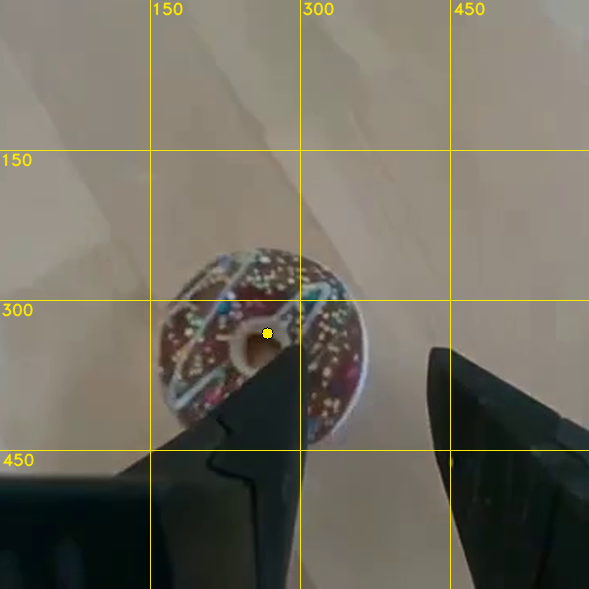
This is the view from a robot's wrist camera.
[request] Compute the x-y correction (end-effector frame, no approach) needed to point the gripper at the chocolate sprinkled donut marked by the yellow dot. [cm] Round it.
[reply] left by 2 / up by 0
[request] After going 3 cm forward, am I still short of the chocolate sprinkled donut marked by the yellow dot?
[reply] no
